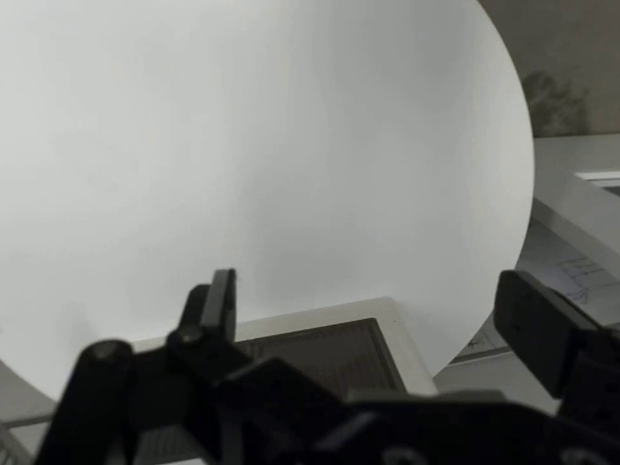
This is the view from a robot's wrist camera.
Tell me the distance between the camera and the surface at (22, 29).
21.1 inches

Say the depth of the surface at (546, 124).
57.0 inches

Where along the depth axis is the surface at (225, 349), counting from the camera?
4.3 inches

Roughly how far is the surface at (546, 124) from the surface at (315, 33) in the actual scene?
43.5 inches

Is the distance from the camera to the surface at (315, 33) smaller than the distance from the camera to the surface at (575, 117)?
Yep

Give the depth of the surface at (543, 280) relative to the camera.
46.7 inches

Quick one: depth of the surface at (423, 278)?
30.6 inches

